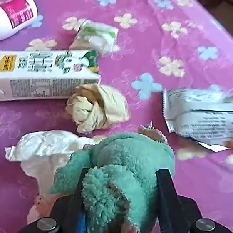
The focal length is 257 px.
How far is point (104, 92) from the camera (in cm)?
23.8
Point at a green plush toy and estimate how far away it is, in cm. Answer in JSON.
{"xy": [116, 177], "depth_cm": 10.0}
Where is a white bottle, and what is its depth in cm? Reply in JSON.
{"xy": [4, 23], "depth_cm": 29.7}
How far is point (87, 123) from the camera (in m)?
0.233
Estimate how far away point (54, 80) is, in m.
0.249
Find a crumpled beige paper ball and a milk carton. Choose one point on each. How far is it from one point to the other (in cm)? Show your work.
Crumpled beige paper ball: at (97, 107), depth: about 23.5 cm
Milk carton: at (41, 75), depth: about 24.4 cm
Gap in the image plane: about 6.6 cm
Depth gap = 24.4 - 23.5 = 0.9 cm
Total distance = sqrt(gap in the image plane^2 + depth gap^2) = sqrt(6.6^2 + 0.9^2) = 6.7 cm
